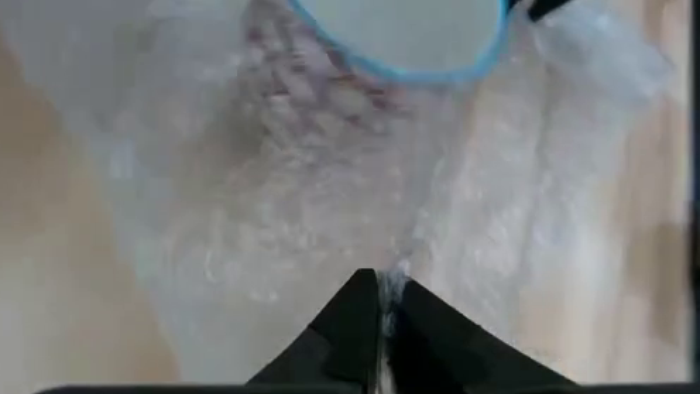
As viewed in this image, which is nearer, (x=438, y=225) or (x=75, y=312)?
(x=75, y=312)

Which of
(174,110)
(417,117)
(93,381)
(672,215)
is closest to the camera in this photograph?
(93,381)

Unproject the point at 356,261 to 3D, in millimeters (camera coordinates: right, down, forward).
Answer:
(3, 31, 216)

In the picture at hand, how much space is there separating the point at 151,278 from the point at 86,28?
0.369 feet

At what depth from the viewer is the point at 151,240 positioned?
183 mm

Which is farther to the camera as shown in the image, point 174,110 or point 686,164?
point 686,164

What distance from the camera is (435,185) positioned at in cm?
24.6

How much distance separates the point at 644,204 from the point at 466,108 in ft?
0.48

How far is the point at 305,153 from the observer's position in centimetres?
22.1

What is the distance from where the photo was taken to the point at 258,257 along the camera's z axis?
19.8 centimetres

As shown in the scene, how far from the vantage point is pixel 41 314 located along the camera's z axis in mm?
161

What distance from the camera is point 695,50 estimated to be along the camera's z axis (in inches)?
15.28

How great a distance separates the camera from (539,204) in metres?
0.27

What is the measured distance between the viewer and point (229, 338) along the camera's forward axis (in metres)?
0.18

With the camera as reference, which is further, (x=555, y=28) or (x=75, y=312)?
(x=555, y=28)

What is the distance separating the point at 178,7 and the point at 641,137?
0.31 m

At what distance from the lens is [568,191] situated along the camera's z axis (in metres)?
0.28

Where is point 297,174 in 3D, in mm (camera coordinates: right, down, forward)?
(-25, -11, 217)

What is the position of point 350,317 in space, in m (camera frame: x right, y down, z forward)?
(0.000, 0.020, 0.077)

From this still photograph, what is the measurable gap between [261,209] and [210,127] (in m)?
0.04

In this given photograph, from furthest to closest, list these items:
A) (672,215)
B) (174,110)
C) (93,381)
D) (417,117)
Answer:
1. (672,215)
2. (417,117)
3. (174,110)
4. (93,381)

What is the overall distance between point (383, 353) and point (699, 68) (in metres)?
0.43

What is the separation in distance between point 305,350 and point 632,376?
0.27 m
